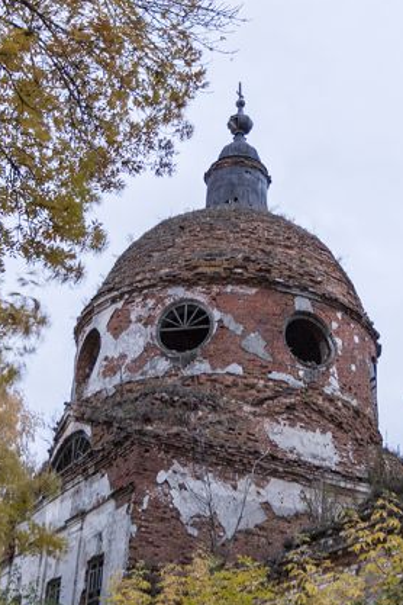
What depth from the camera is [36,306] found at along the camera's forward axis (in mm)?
6200

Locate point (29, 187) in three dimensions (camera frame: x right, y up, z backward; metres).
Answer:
(-1.23, 0.82, -7.13)

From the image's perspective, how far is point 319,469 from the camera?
1596cm

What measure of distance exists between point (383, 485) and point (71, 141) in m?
6.66

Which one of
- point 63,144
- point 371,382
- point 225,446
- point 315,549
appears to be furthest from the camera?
point 371,382

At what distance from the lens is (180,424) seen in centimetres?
1511

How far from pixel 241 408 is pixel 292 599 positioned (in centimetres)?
635

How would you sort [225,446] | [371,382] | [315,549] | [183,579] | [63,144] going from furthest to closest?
1. [371,382]
2. [225,446]
3. [315,549]
4. [183,579]
5. [63,144]

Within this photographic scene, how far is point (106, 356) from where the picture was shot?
58.1ft

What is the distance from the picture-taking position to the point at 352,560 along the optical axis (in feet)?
38.5

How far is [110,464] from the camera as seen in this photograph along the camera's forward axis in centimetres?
1482

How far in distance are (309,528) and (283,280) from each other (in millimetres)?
5395

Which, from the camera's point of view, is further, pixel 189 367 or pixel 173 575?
pixel 189 367

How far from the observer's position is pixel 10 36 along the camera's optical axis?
6.80 metres

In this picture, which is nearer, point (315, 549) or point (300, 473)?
point (315, 549)

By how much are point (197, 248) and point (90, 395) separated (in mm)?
3392

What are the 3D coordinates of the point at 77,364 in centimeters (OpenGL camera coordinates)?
(-238, -120, -1889)

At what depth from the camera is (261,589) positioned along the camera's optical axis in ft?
33.6

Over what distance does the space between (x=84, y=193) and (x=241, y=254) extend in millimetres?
10898

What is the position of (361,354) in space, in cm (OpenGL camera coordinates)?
(302, -98, -1825)

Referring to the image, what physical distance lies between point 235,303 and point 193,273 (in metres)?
0.99

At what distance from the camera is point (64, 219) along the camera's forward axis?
23.3ft
